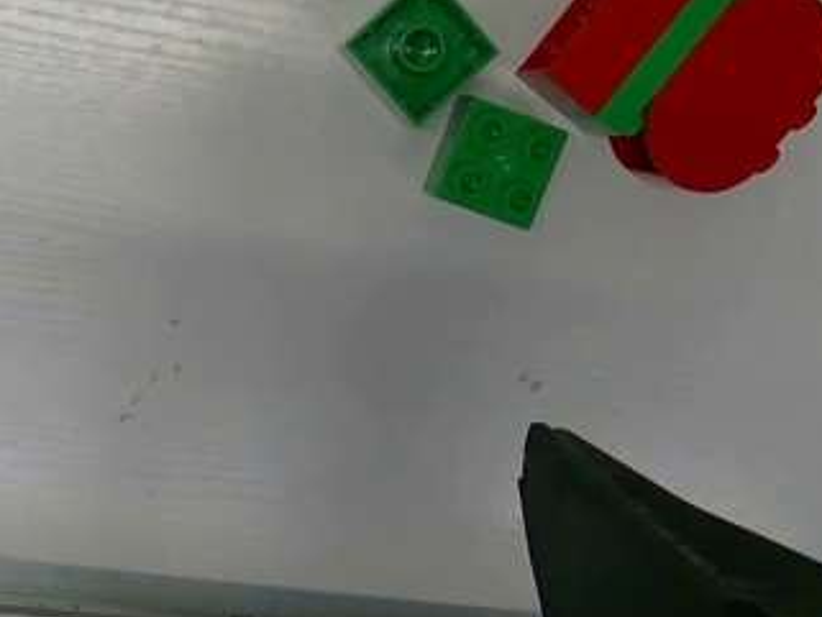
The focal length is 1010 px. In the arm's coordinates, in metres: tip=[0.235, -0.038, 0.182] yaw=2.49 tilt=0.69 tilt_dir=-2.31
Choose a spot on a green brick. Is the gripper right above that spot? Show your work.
Green brick: at (498, 154)
Spot straight below the gripper: (229, 277)
Offset right in the picture ~ 0.078 m
Offset up in the picture ~ 0.039 m
Picture right, in the arm's axes = (cos(yaw), sin(yaw)) = (cos(2.49), sin(2.49)) = (-0.795, 0.606)
Picture up, in the arm's axes = (-sin(yaw), cos(yaw)) = (-0.606, -0.795)
Move = offset right * picture right + offset up * picture up = 0.078 * (-0.795, 0.606) + 0.039 * (-0.606, -0.795) = (-0.086, 0.016) m
Goal = tip + move = (0.235, -0.038) + (-0.086, 0.016) = (0.149, -0.022) m
Distance to move = sqrt((-0.086)**2 + 0.016**2) = 0.087 m
Lined up (within 0.02 m)? 0.087 >= 0.02, so no
